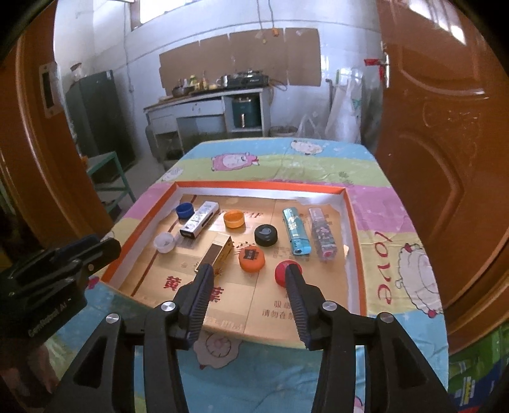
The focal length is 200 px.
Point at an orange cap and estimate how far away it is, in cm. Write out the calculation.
Location: (251, 257)
Opposite edges: (249, 246), (254, 272)
Size in the image = √((254 − 249)² + (272 − 246)²) = 26 px
Real size ≈ 3.1 cm
Depth = focal length × real size / size in the image = 200 × 3.1 / 26 = 23.8 cm
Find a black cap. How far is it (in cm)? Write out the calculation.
Location: (266, 234)
Opposite edges: (254, 235), (277, 235)
Size in the image = 277 − 254 = 23 px
Real size ≈ 2.9 cm
Depth = focal length × real size / size in the image = 200 × 2.9 / 23 = 25.2 cm
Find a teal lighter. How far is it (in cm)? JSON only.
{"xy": [299, 240], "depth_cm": 23.2}
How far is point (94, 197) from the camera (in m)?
0.27
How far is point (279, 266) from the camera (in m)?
0.21
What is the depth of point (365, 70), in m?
1.25
